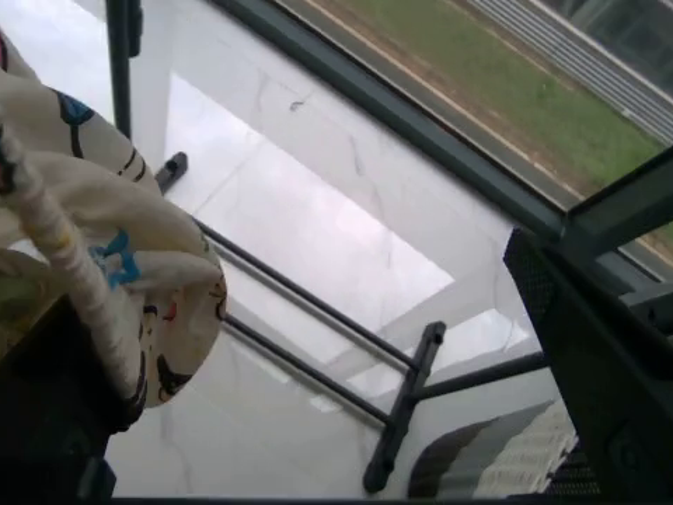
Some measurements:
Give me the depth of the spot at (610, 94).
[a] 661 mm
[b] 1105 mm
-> [b] 1105 mm
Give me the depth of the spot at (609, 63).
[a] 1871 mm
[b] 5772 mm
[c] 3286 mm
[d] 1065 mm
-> [d] 1065 mm
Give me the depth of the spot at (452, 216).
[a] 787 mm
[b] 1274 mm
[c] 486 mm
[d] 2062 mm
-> [b] 1274 mm
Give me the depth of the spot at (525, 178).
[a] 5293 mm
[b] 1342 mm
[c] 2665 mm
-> [b] 1342 mm
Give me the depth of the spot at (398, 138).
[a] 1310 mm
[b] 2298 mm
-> [a] 1310 mm
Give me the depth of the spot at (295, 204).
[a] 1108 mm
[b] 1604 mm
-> [a] 1108 mm
